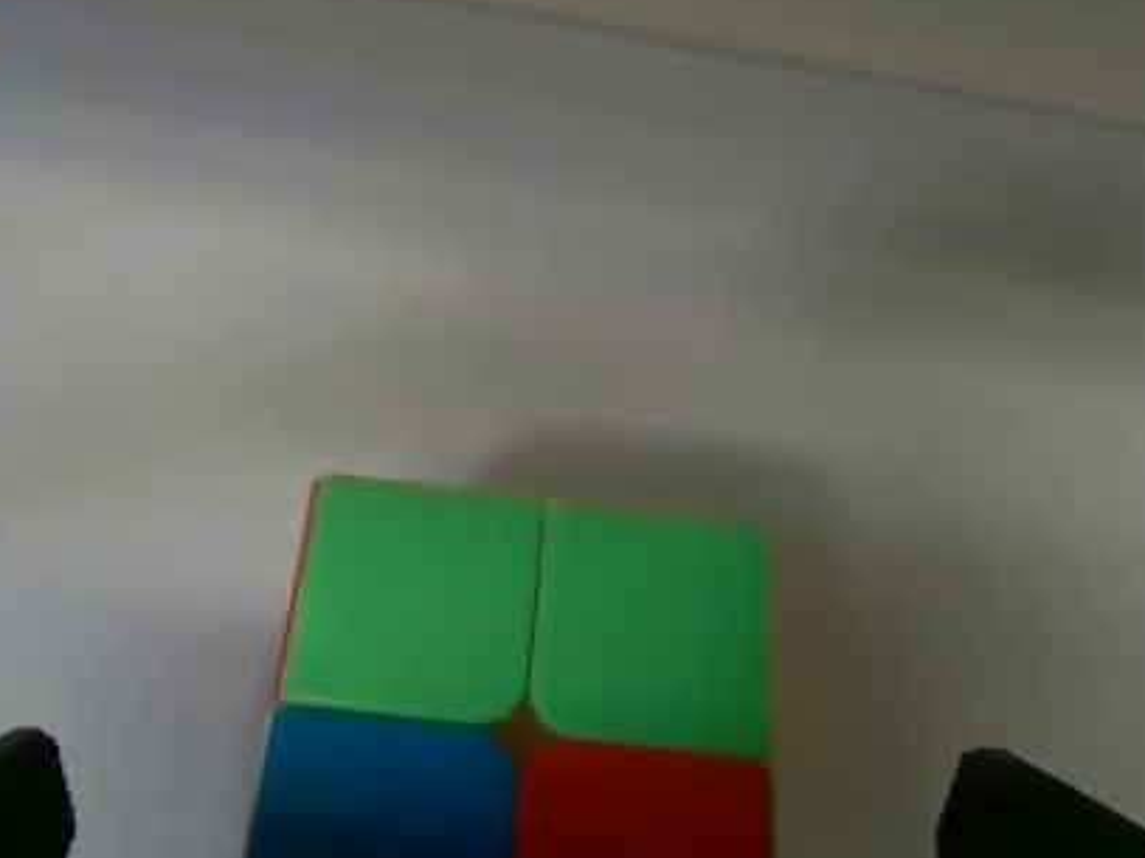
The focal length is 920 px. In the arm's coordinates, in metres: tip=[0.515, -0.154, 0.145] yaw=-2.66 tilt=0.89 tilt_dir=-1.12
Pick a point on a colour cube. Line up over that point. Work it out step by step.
Colour cube: at (527, 715)
Going straight down, the gripper lands at: (510, 755)
Gap right in the picture ≈ 0.002 m
Gap up in the picture ≈ 0.004 m
Picture right, in the arm's axes = (cos(yaw), sin(yaw)) = (cos(-2.66), sin(-2.66)) = (-0.886, -0.463)
Picture up, in the arm's axes = (-sin(yaw), cos(yaw)) = (0.463, -0.886)
Move = gap right * picture right + gap up * picture up = 0.002 * (-0.886, -0.463) + 0.004 * (0.463, -0.886) = (0.000, -0.004) m
Target = tip + move = (0.515, -0.154) + (0.000, -0.004) = (0.515, -0.158) m
Length of the move = sqrt(0.000^2 + (-0.004)^2) = 0.004 m
Lined up already (within 0.02 m)? 0.004 < 0.02, so yes
